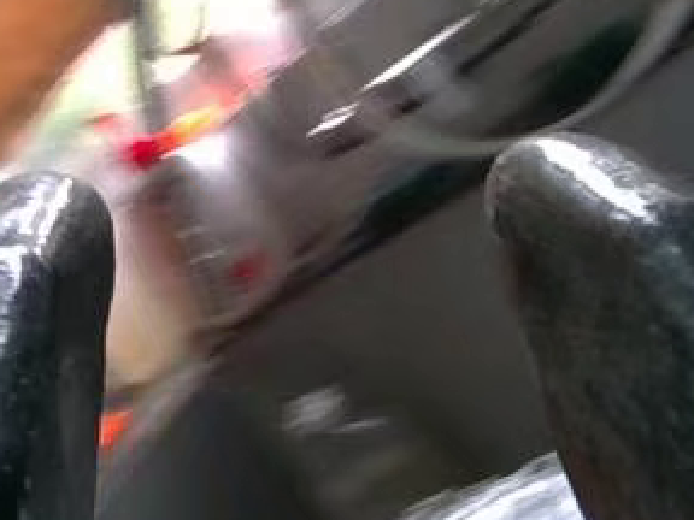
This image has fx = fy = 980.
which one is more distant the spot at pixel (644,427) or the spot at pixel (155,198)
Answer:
spot at pixel (155,198)
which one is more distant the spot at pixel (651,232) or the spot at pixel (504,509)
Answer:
spot at pixel (504,509)
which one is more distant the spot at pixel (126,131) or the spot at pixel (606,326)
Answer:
spot at pixel (126,131)
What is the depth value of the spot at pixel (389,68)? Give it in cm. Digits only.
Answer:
64.3
